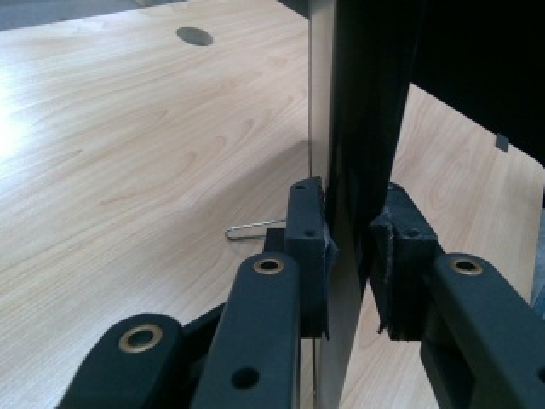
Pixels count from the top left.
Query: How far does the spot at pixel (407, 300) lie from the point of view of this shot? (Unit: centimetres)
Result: roughly 8.0cm
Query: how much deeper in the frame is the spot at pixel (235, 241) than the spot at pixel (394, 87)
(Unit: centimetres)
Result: roughly 24.3cm
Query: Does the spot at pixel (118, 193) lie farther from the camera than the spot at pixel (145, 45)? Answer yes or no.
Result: no
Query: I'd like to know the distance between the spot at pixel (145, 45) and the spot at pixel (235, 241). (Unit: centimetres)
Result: roughly 29.9cm
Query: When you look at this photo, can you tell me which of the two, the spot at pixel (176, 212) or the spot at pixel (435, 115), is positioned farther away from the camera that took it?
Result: the spot at pixel (435, 115)
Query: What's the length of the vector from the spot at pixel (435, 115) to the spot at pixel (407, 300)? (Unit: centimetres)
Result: roughly 54.9cm
